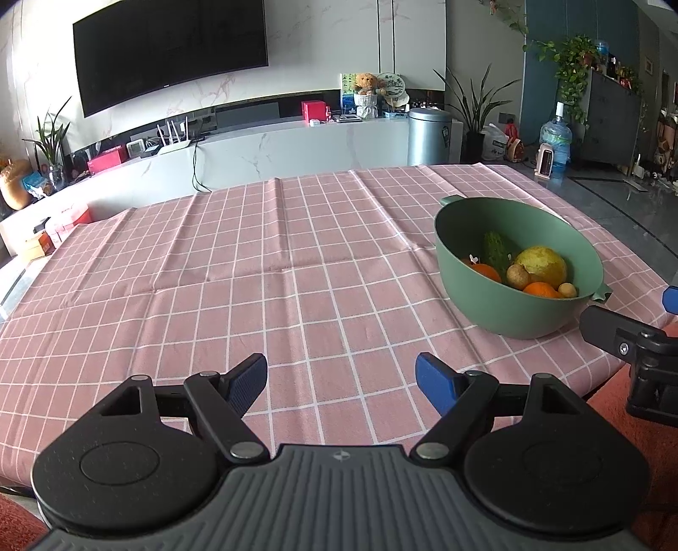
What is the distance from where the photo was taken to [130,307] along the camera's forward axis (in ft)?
1.131

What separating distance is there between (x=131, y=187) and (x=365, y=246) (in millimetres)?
1765

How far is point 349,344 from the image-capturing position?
0.979ft

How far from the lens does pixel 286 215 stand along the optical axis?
51.8 cm

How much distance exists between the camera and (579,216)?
1.673 ft

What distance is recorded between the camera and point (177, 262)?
16.60 inches

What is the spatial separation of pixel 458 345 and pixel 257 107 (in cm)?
196.6

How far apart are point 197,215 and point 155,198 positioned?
1411 millimetres

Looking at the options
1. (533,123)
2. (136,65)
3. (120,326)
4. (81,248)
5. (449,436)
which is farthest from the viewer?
(533,123)

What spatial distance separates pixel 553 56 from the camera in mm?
1581

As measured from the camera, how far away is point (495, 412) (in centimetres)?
8.7

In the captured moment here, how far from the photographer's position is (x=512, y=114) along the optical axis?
2.044 m

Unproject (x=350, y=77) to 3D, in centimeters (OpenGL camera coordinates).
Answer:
(6.4, 128.9, -167.6)

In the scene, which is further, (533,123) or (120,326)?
(533,123)

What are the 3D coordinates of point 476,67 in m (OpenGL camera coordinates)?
(0.995, 1.583, -1.763)

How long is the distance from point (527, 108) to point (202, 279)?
2801 millimetres

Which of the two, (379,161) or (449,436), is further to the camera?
(379,161)

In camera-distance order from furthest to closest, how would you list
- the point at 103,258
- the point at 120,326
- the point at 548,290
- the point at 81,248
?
the point at 81,248, the point at 103,258, the point at 120,326, the point at 548,290

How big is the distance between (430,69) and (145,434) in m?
2.343

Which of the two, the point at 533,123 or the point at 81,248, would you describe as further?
the point at 533,123

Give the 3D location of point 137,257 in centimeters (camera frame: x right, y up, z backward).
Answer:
(-33.3, 4.3, -44.3)

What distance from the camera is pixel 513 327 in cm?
25.9

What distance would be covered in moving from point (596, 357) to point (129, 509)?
38.6 centimetres
